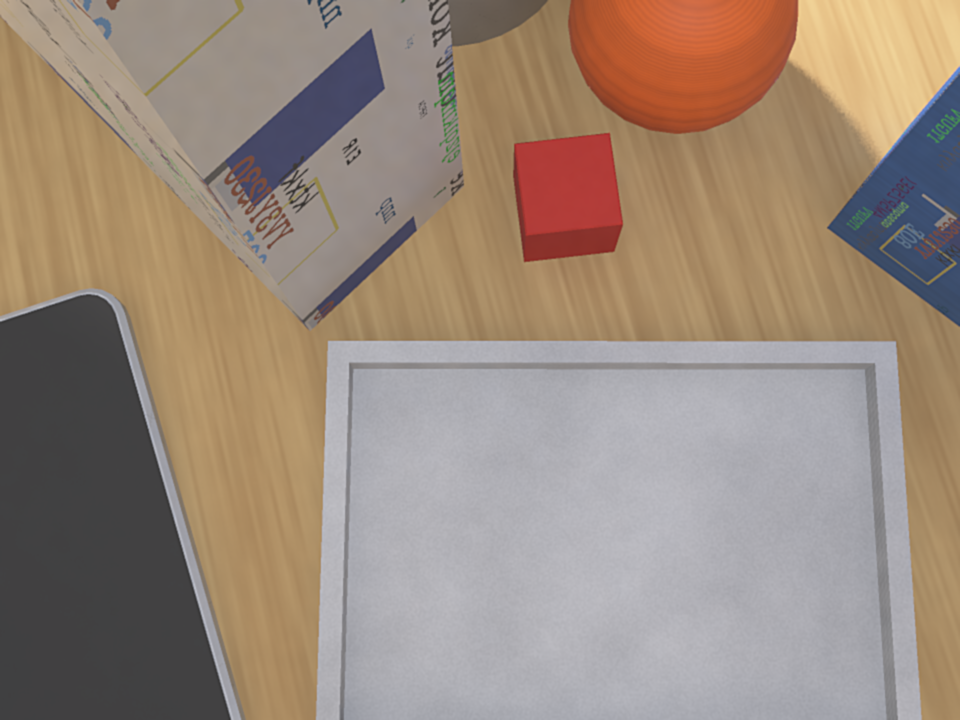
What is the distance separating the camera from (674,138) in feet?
1.110

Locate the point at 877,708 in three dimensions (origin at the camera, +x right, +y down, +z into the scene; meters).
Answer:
(0.102, 0.089, 0.303)

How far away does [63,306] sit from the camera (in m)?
0.323

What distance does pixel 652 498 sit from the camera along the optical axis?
12.38 inches

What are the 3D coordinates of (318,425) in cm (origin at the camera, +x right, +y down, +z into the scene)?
(-4.4, 1.8, 32.3)

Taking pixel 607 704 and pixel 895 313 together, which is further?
pixel 895 313

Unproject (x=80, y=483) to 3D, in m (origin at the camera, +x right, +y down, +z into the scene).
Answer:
(-0.106, 0.033, 0.313)

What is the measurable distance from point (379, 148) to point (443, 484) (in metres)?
0.097

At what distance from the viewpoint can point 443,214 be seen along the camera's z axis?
0.335 m

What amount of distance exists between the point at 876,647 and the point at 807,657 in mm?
18

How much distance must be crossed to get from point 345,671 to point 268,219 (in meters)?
0.126

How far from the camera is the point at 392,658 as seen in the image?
30.7cm

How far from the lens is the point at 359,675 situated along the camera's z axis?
1.006ft

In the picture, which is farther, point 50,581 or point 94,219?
point 94,219

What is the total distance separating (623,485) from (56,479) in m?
0.150

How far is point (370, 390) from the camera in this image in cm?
32.2

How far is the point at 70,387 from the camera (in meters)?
0.318

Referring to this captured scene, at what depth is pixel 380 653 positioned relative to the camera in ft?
1.009

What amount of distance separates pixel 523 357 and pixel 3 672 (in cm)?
15.7
